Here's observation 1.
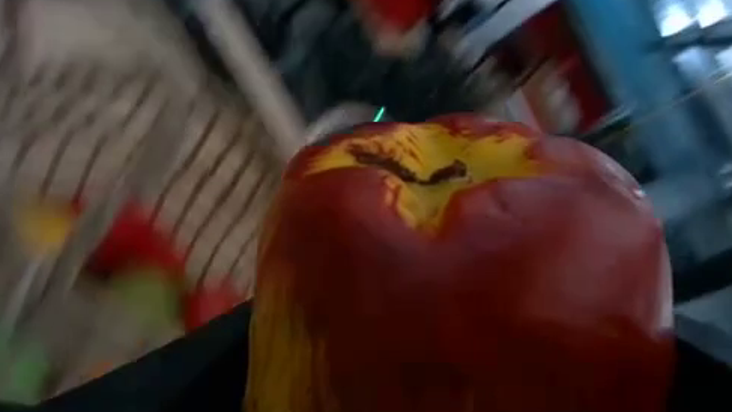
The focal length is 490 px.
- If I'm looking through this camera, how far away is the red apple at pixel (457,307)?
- 6.5 cm.
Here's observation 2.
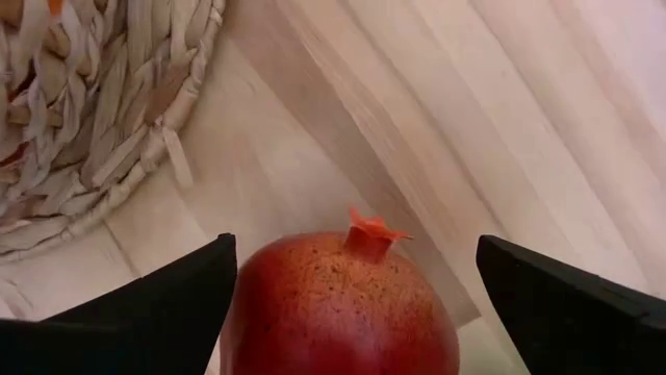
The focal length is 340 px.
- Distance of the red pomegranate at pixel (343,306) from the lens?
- 8.8 cm.
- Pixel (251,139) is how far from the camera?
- 15.8 cm.
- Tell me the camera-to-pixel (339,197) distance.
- 15.4 cm.
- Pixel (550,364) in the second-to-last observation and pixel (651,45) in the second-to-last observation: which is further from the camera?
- Pixel (651,45) in the second-to-last observation.
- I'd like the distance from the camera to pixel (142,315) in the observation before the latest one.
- 40.4 cm.
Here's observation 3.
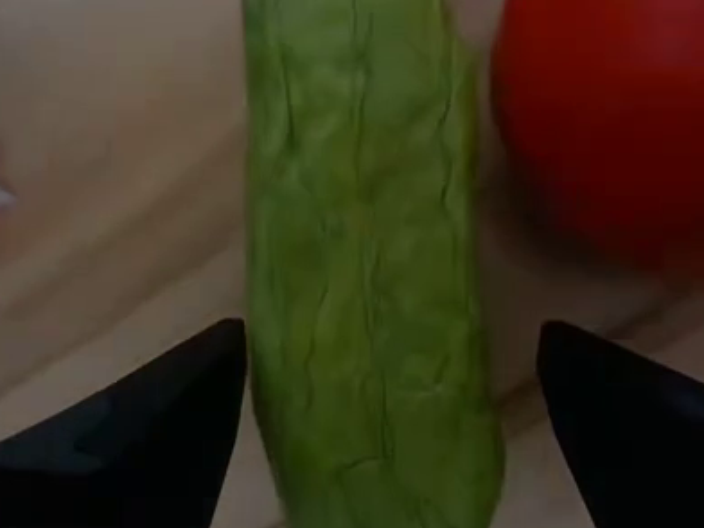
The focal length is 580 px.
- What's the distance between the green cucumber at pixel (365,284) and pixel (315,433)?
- 2.3 cm.
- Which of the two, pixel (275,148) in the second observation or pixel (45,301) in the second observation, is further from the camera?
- Pixel (45,301) in the second observation.
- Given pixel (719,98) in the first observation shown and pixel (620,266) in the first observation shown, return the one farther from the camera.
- Pixel (719,98) in the first observation shown.
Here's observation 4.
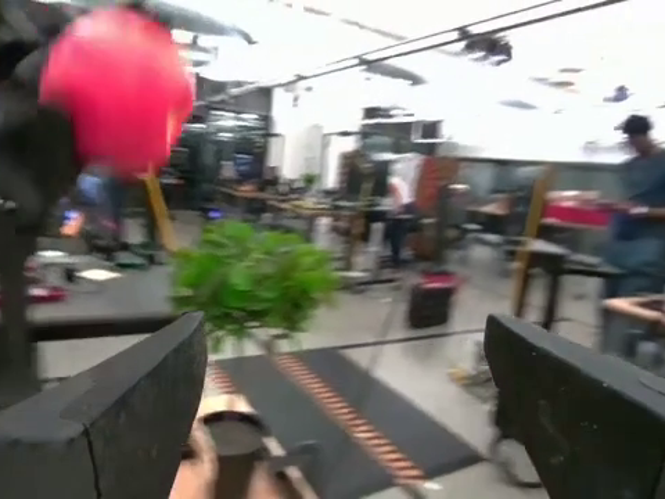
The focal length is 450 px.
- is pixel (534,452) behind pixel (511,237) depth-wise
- Nope.
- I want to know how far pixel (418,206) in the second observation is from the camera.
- 14.8 cm.
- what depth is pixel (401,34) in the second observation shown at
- 14.1 cm.
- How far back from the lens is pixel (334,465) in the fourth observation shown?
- 211.6 cm.
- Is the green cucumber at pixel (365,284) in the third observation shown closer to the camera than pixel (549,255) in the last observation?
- Yep.
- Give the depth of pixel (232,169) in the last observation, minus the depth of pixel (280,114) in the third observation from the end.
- 536.2 cm.
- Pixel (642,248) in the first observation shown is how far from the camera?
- 7.1 cm.
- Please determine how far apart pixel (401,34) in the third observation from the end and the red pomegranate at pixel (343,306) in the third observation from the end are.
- 11.3 cm.
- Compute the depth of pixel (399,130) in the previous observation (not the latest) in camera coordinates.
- 7.8 cm.
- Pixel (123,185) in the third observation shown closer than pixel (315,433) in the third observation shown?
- Nope.
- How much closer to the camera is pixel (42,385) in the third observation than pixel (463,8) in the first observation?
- 244.4 cm.
